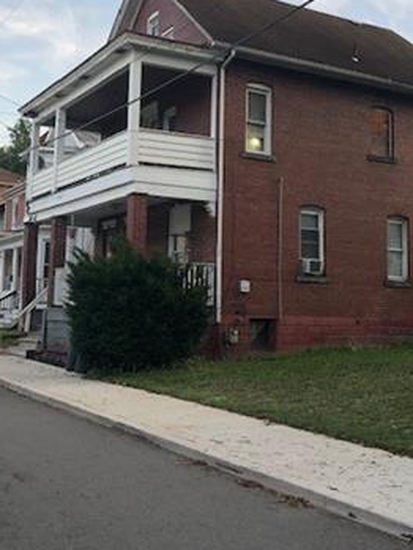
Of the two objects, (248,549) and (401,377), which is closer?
(248,549)

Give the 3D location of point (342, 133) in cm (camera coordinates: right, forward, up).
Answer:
(356, 2157, 370)

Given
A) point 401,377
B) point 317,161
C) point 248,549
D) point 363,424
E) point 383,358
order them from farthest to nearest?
1. point 317,161
2. point 383,358
3. point 401,377
4. point 363,424
5. point 248,549

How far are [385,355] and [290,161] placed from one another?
5.30 meters

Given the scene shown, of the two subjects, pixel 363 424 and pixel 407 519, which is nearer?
pixel 407 519

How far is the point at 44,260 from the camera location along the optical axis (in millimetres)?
34668

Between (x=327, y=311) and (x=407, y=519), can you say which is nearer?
(x=407, y=519)

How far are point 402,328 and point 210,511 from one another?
16.3 m

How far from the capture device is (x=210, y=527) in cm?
651

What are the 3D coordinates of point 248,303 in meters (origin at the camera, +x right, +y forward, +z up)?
(0.98, 19.63, -0.65)

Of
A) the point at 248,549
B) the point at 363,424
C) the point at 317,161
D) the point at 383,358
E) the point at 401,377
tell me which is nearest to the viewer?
the point at 248,549

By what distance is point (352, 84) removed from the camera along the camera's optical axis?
21.8 meters

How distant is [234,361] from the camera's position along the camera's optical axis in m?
18.5

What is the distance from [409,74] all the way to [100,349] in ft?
41.0

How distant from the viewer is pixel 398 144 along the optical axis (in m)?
22.7

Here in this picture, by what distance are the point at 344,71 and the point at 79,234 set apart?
10.4 metres

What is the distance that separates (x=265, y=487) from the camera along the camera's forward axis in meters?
7.84

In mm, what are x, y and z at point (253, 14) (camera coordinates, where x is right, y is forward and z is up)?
(1280, 22688, 7197)

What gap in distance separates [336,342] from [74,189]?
7723mm

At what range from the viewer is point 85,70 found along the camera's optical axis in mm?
20306

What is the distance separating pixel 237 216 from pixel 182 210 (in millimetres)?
1857

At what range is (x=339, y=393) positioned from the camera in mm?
12988

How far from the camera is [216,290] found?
19.1 meters
